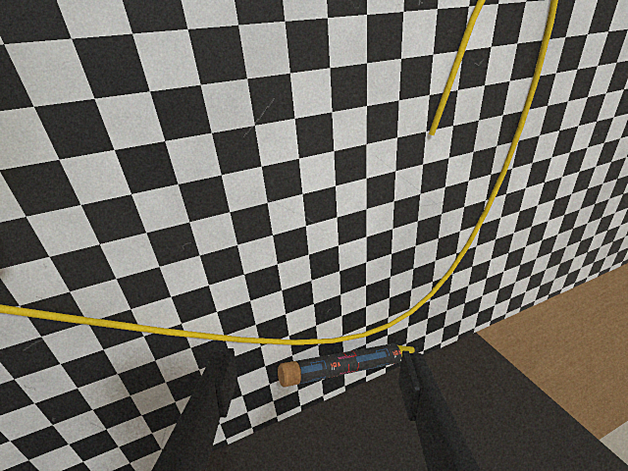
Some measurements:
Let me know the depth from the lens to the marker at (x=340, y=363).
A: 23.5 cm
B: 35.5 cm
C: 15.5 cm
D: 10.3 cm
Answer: A: 23.5 cm
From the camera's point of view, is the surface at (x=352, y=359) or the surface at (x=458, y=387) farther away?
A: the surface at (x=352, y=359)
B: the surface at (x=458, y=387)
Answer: B: the surface at (x=458, y=387)
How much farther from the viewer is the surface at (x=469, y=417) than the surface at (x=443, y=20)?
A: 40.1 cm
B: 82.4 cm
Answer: A: 40.1 cm
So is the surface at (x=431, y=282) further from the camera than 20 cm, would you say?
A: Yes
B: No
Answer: A: Yes
